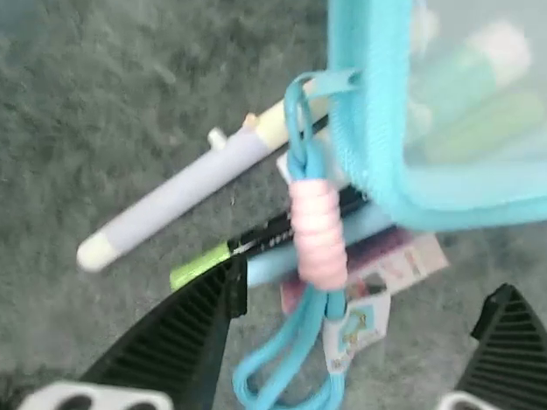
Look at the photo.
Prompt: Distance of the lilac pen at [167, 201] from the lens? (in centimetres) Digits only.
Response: 13.3

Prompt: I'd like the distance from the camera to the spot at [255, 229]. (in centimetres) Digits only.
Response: 14.2

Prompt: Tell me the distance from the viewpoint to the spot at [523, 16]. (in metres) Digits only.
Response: 0.120

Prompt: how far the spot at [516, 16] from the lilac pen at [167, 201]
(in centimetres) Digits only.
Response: 12.5

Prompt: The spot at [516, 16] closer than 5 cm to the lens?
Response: no

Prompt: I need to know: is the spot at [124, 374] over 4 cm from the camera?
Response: yes

